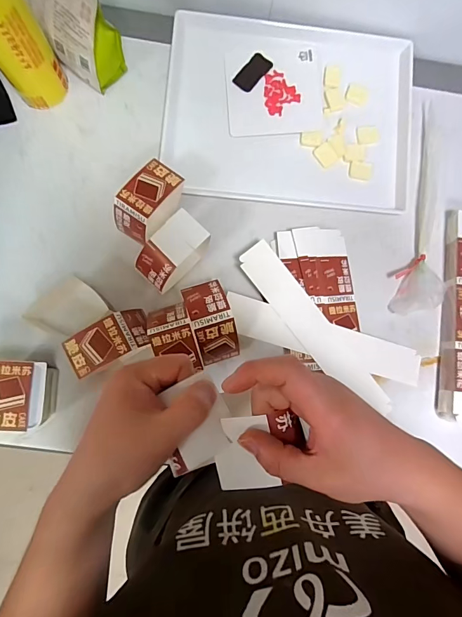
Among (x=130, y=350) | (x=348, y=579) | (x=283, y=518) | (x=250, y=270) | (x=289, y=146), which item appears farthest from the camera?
(x=289, y=146)

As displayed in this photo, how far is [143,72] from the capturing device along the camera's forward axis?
2.173ft

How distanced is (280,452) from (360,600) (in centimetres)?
11.2

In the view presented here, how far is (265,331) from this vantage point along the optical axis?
1.943ft

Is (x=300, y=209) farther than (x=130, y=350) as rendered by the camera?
Yes

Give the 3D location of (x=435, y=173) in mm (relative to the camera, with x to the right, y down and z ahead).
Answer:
(351, -231, 636)

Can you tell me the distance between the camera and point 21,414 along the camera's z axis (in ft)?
1.66

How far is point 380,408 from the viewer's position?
0.60 m

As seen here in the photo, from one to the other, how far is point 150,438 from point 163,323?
0.943 ft

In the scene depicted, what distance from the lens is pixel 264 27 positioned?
26.55 inches

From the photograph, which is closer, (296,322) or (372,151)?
(296,322)

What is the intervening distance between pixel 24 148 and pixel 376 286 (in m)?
0.65

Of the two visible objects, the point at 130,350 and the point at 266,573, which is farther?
the point at 130,350

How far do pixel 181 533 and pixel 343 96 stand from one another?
2.363ft

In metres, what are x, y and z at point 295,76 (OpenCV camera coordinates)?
(0.114, -0.411, 0.662)

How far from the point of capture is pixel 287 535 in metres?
0.31

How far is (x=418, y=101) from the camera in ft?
2.21

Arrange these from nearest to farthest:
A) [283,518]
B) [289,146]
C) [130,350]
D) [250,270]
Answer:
[283,518], [130,350], [250,270], [289,146]

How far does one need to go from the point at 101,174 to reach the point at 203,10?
34.8 centimetres

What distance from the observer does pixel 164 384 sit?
0.910ft

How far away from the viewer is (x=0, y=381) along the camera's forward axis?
50.8 centimetres

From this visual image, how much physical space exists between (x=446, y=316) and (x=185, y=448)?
21.17 inches

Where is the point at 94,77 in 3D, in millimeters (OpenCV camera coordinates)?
(-224, -381, 615)
